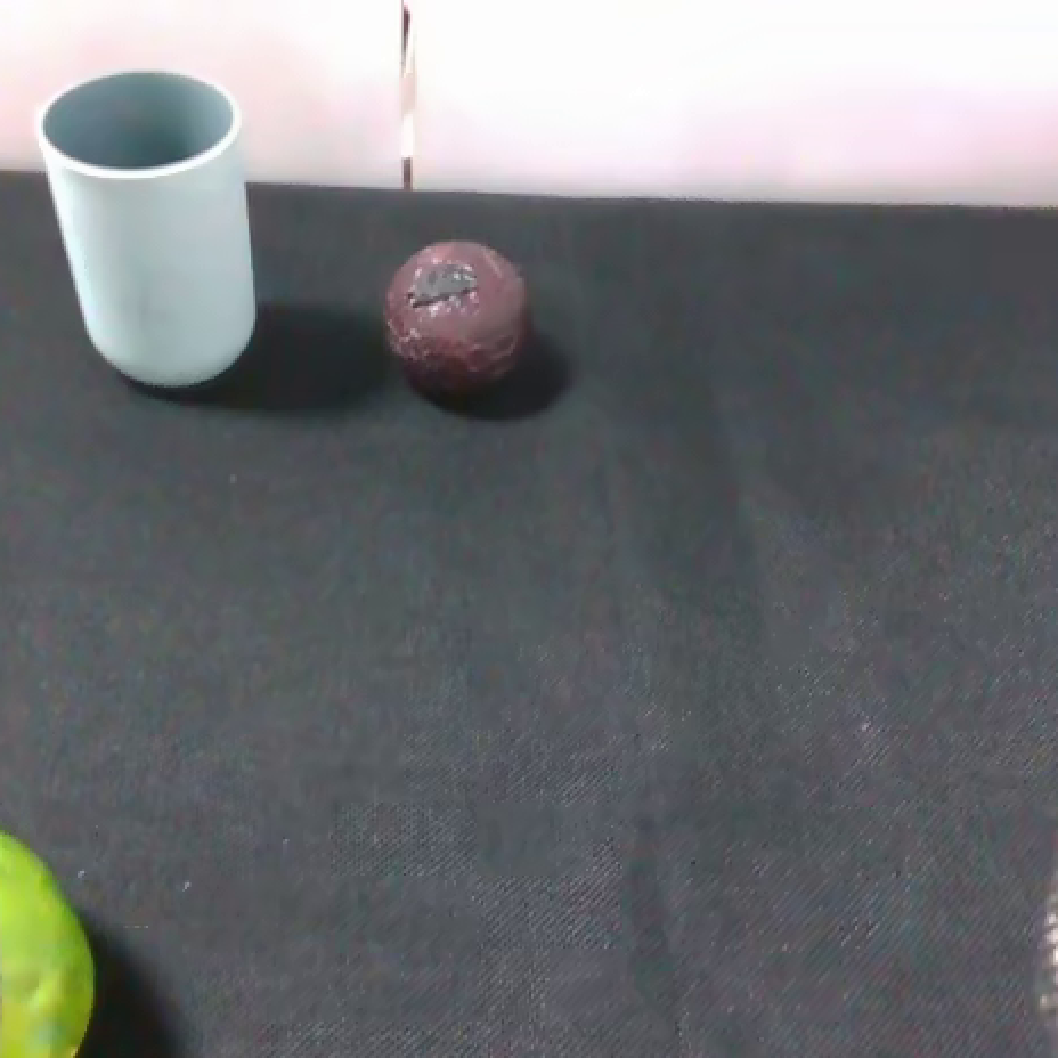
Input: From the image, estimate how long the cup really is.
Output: Around 5 in
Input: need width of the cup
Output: Around 3 in
